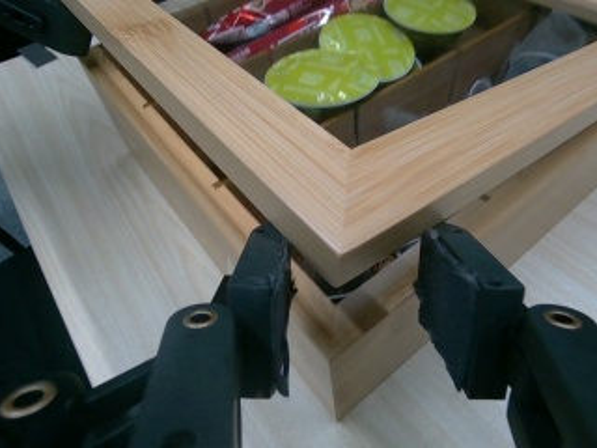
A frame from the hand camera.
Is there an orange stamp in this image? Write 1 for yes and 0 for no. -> 0
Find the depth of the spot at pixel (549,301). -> Depth: 0.191 metres.
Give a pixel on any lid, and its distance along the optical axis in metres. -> (357,252), 0.079 metres
